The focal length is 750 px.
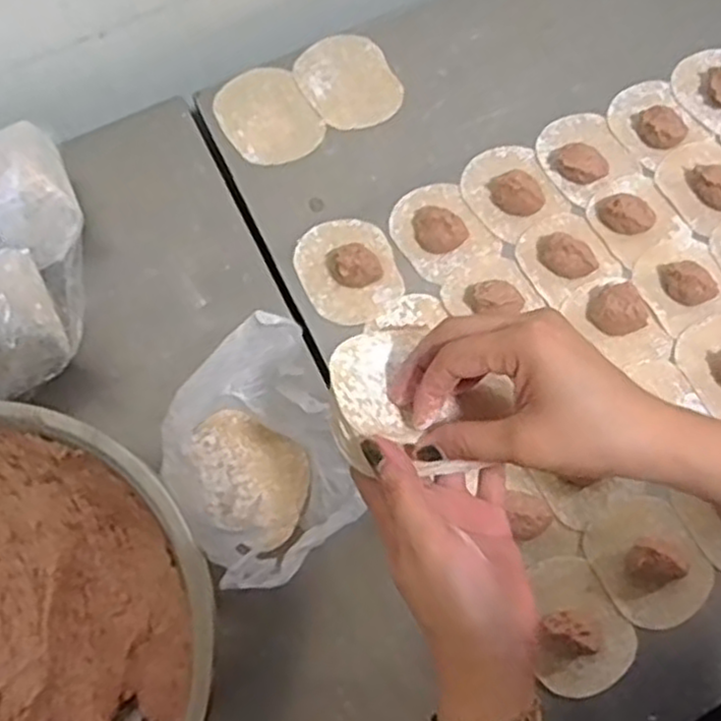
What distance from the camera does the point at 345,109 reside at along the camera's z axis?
637mm

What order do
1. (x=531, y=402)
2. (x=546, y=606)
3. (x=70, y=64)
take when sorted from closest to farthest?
(x=531, y=402) < (x=546, y=606) < (x=70, y=64)

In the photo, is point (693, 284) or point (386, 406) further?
point (693, 284)

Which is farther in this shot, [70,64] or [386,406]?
[70,64]

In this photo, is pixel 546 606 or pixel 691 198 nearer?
pixel 546 606

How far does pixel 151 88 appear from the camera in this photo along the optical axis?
668mm

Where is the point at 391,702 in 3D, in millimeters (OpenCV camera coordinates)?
(24, 228, 506)

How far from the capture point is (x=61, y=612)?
0.442m

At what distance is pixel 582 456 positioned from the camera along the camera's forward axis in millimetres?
317

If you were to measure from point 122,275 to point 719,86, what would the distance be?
51.3 centimetres

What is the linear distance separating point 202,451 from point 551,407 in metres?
0.297

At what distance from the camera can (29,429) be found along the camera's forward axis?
46.9 cm

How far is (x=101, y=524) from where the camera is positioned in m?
0.466

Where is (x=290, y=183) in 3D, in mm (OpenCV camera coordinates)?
(-52, -144, 622)

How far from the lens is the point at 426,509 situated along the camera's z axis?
34.5 cm

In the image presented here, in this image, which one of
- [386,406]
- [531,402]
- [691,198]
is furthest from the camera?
[691,198]

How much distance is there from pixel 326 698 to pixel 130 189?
0.423 m

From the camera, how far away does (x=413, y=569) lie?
337 mm

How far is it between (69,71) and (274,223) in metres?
0.202

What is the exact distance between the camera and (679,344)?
1.800 ft

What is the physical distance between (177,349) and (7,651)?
24.4 centimetres

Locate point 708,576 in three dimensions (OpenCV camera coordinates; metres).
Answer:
(0.246, 0.153, 0.494)

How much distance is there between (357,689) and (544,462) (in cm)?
27.4
